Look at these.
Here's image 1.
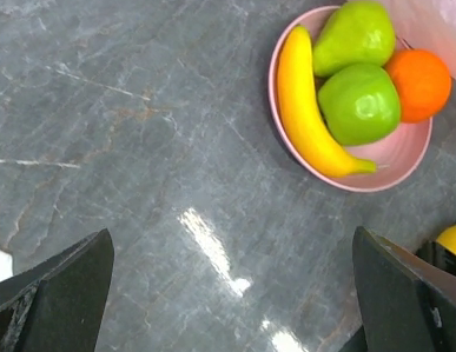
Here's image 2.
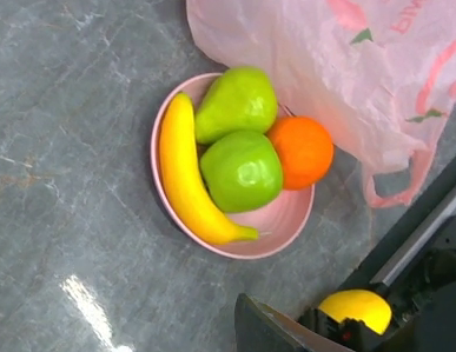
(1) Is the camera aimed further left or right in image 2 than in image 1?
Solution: right
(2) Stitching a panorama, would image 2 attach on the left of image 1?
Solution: no
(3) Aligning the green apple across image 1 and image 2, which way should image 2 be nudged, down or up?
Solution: up
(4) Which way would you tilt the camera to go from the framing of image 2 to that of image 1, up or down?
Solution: down
